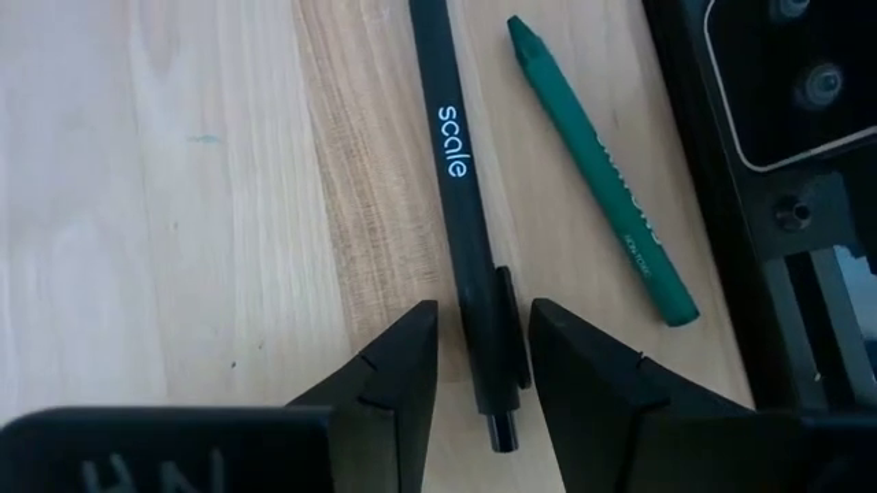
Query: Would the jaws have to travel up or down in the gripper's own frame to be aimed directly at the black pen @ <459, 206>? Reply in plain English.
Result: In gripper coordinates, pointing straight at the black pen @ <459, 206> requires the gripper to move up.
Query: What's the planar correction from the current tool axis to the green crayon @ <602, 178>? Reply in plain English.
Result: The in-plane displacement between the gripper axis and the green crayon @ <602, 178> amounts to 0.03 meters right and 0.03 meters up.
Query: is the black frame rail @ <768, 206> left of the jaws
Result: No.
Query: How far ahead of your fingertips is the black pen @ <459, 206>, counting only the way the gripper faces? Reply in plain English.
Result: Only counting the approach direction, the black pen @ <459, 206> is forward of the fingertip plane by 0.01 meters.
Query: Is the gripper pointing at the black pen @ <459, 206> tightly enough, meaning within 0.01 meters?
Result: No.
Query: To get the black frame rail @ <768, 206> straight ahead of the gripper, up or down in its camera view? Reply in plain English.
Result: In the wrist camera frame, the gripper points at the black frame rail @ <768, 206> by going up.
